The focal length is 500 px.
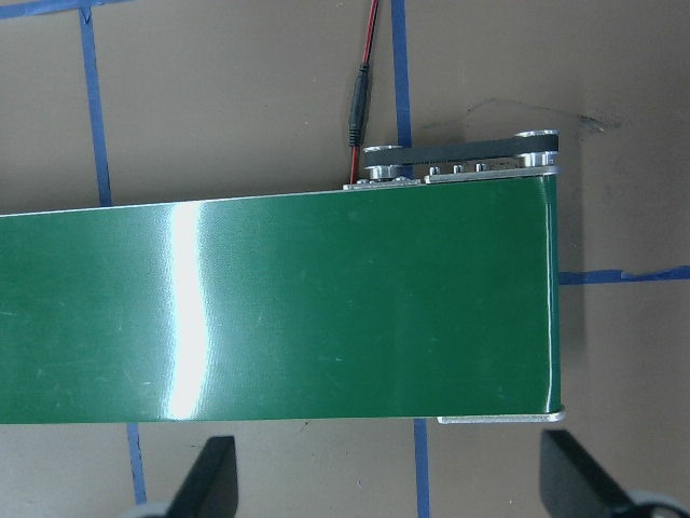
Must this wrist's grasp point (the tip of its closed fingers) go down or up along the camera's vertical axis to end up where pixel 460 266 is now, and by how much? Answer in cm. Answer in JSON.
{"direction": "up", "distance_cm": 5.4}

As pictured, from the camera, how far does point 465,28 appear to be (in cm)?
36.0

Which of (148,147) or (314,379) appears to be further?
(148,147)

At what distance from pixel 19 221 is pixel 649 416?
480 mm

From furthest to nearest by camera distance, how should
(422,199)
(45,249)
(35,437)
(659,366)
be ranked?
(35,437) > (659,366) > (45,249) > (422,199)

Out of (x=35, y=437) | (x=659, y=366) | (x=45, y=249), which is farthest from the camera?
(x=35, y=437)

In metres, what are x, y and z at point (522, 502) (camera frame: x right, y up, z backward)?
(0.136, -0.197, -0.397)

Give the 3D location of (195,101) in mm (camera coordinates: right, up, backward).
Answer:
(-121, 119, -386)

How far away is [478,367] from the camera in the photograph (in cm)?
32.1

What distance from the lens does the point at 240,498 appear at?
42.3cm

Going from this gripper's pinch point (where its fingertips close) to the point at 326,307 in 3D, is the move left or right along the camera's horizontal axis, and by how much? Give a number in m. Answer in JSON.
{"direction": "left", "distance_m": 0.028}

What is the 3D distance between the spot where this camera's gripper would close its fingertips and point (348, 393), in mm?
174

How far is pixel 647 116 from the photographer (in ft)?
1.161

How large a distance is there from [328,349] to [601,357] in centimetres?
21.1

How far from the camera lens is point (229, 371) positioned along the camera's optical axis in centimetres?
33.8

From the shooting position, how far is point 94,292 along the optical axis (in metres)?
0.343

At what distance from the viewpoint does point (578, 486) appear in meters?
0.121

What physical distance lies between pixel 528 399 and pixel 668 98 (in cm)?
23.4

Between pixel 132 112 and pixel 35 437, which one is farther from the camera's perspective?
pixel 35 437

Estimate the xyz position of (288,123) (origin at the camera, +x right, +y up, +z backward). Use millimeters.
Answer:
(-48, 101, -381)

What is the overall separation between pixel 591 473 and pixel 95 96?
16.50 inches

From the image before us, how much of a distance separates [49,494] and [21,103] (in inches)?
13.40

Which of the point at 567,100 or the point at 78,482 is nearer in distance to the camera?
the point at 567,100

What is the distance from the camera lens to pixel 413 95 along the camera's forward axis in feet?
1.209

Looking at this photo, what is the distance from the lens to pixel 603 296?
0.372 meters

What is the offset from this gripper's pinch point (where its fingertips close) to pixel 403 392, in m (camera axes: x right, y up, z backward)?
(0.023, -0.029, -0.167)

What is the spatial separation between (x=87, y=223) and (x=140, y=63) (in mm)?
138
